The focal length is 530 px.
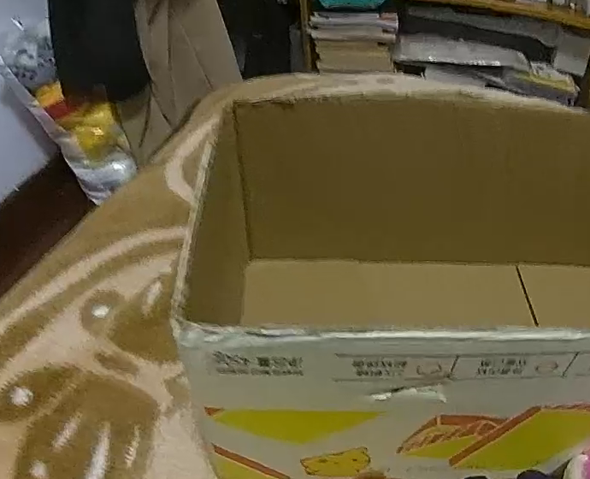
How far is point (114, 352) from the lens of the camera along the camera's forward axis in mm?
284

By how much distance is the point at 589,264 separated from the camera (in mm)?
315

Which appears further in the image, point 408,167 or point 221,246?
point 408,167

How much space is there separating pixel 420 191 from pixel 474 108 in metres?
0.056

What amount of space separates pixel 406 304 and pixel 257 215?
9.7cm

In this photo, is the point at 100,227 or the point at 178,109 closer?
the point at 100,227

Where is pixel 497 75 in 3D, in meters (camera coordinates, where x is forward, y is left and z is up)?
(1.131, -0.474, 0.392)

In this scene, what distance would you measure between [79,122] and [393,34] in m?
0.716

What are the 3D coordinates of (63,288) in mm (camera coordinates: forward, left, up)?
(335, 157, -30)

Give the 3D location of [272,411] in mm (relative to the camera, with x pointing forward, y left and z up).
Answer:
(169, 7, -57)

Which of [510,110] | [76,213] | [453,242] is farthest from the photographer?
[76,213]

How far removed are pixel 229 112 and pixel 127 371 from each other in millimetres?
148

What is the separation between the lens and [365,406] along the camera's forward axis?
0.165 metres

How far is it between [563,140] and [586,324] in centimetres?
10.8

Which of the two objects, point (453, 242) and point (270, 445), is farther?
point (453, 242)

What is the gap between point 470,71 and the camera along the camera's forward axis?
1142 millimetres

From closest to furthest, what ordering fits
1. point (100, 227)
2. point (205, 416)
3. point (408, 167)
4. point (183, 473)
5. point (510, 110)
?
point (205, 416)
point (183, 473)
point (510, 110)
point (408, 167)
point (100, 227)

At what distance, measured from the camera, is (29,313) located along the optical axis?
1.038 ft

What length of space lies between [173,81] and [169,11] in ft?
0.542

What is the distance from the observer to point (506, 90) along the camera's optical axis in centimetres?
114.1

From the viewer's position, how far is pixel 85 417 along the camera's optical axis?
0.820 feet

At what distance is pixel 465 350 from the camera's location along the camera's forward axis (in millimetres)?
143

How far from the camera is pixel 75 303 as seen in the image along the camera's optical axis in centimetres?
32.0
